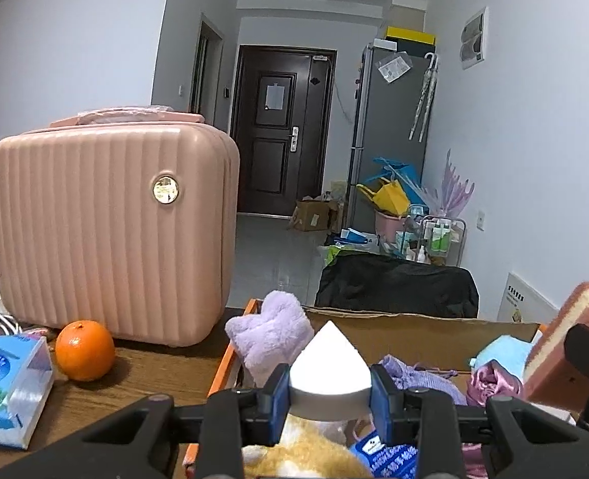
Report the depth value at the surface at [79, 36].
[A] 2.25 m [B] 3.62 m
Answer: [A]
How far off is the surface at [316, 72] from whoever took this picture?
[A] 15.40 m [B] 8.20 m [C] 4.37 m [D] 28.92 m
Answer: [C]
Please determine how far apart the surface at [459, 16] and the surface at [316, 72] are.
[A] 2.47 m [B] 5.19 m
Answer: [A]
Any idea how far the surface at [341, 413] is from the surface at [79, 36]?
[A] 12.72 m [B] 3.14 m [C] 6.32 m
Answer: [B]
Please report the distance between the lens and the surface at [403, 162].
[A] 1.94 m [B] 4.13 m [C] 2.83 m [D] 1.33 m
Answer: [C]
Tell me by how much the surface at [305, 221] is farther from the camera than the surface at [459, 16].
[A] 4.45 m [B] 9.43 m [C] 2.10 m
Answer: [C]
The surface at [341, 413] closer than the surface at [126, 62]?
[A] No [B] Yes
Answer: [B]
